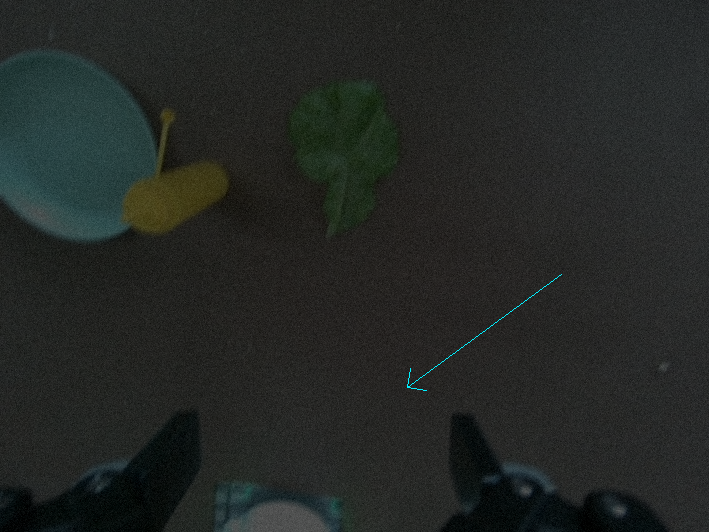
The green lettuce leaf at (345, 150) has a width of 11.0 cm.
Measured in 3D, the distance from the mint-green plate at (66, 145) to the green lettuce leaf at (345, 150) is 31.6 cm.
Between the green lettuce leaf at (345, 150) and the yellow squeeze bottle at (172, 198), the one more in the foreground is the yellow squeeze bottle.
